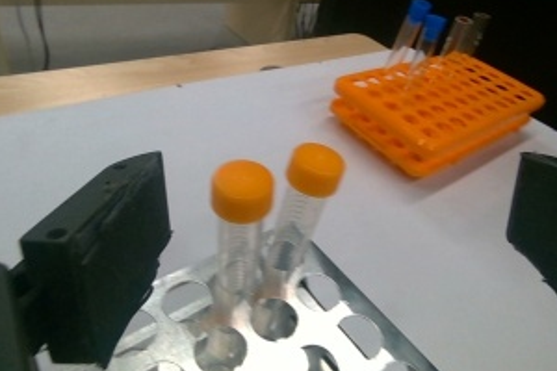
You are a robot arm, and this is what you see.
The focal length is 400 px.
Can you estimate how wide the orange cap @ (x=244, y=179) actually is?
approx. 0.7 inches
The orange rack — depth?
approx. 15.0 inches
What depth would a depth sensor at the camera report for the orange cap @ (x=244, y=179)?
approx. 5.2 inches
